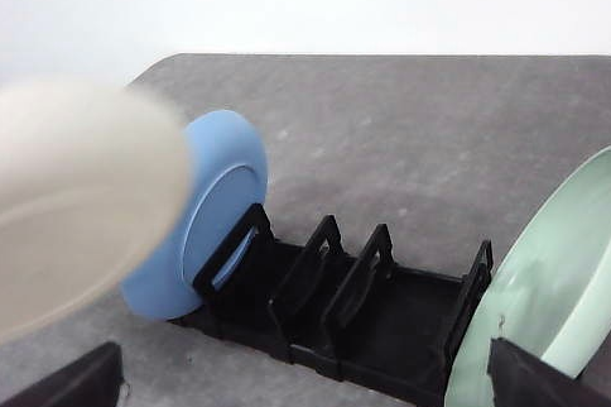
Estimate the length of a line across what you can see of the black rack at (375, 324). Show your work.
True size ~ 22.4 cm
Opposite edges: (221, 243), (465, 329)
Apparent size = sqrt((465 - 221)**2 + (329 - 243)**2) = 259 px
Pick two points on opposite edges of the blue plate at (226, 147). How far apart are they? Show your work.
True size ~ 18.5 cm
Opposite edges: (162, 317), (243, 118)
Apparent size = sqrt((243 - 162)**2 + (317 - 118)**2) = 215 px
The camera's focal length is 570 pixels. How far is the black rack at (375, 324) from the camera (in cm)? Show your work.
Depth = focal length * true size / apparent size = 570 * 22.4 / 259 = 49.3 cm
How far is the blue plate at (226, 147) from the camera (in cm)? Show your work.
Depth = focal length * true size / apparent size = 570 * 18.5 / 215 = 49.0 cm
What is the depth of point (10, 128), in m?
0.269
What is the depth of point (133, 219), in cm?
33.5
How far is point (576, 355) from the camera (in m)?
0.270
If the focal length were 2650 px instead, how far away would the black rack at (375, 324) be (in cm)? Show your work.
Depth = focal length * true size / apparent size = 2650 * 22.4 / 259 = 229.2 cm
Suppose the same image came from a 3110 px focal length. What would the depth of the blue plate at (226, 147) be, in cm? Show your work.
Depth = focal length * true size / apparent size = 3110 * 18.5 / 215 = 267.6 cm
